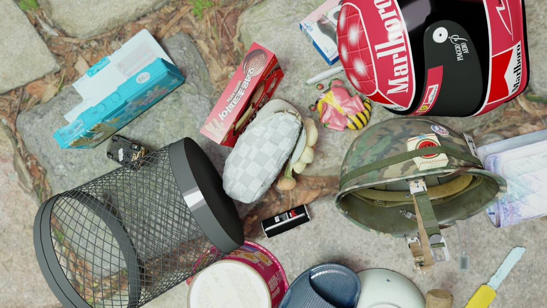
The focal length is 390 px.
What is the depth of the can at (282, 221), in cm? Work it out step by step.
Edge pixels: (263, 230), (308, 211)
Physical size ≈ 8.3 cm
Size in the image = √((308 − 263)² + (230 − 211)²) = 49 px
Depth = focal length × physical size / size in the image = 390 × 8.3 / 49 = 66.1 cm
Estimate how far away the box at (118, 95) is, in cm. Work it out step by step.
Edge pixels: (52, 136), (166, 54)
Physical size ≈ 24.5 cm
Size in the image = √((166 − 52)² + (136 − 54)²) = 140 px
Depth = focal length × physical size / size in the image = 390 × 24.5 / 140 = 68.2 cm
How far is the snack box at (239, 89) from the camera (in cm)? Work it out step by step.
Edge pixels: (273, 52), (217, 143)
Physical size ≈ 17.1 cm
Size in the image = √((273 − 217)² + (143 − 52)²) = 107 px
Depth = focal length × physical size / size in the image = 390 × 17.1 / 107 = 62.3 cm
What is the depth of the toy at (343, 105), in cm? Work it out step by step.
Edge pixels: (323, 91), (364, 126)
Physical size ≈ 9.0 cm
Size in the image = √((364 − 323)² + (126 − 91)²) = 54 px
Depth = focal length × physical size / size in the image = 390 × 9.0 / 54 = 65.0 cm
